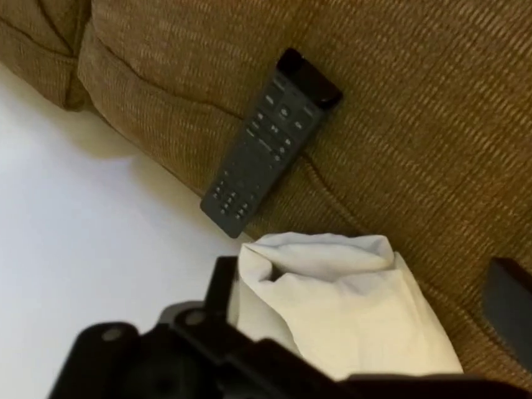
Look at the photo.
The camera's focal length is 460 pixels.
### If you push the white towel at column 357, row 317 toward the centre of the photo, on which side of it are you, left or right?
Right.

### To tow the white towel at column 357, row 317 closer to the centre of the photo, which side of it should the rope be tied to, left or right?
Left.

